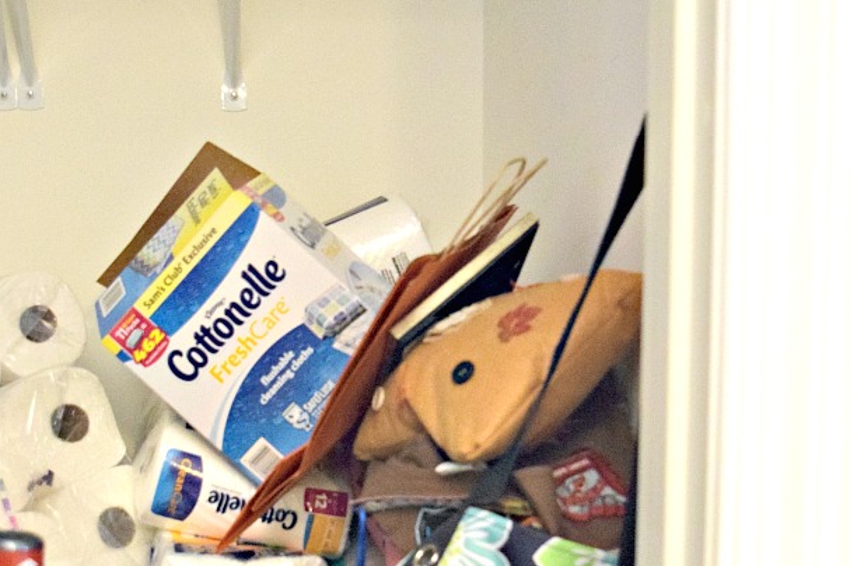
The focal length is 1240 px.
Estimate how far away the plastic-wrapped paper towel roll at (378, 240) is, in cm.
176.4
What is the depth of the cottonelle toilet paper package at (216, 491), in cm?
156.5
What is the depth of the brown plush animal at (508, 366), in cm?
114.0
